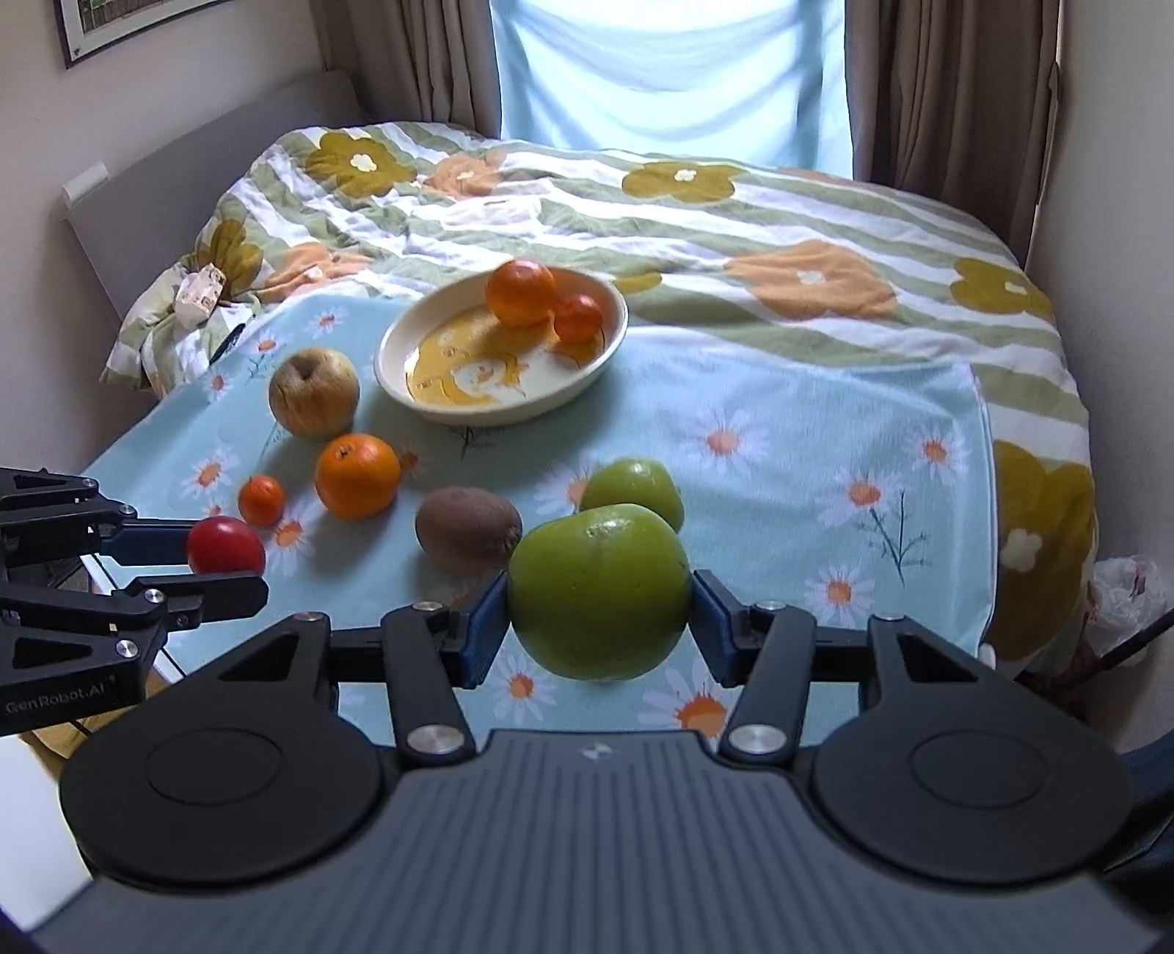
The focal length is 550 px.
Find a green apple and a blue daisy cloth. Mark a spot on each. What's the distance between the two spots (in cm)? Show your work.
Green apple: pixel (601, 584), depth ≈ 11.9 cm
Blue daisy cloth: pixel (841, 494), depth ≈ 31.3 cm
Offset in the image plane ≈ 15.1 cm
Depth offset = 31.3 − 11.9 = 19.4 cm
Distance = √(offset in the image plane² + depth offset²) = √(15.1² + 19.4²) = 24.6 cm
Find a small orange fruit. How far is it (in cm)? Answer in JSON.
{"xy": [356, 475], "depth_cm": 31.4}
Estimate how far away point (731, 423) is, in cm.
36.5
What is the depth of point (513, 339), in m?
0.443
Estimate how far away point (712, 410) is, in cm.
37.4
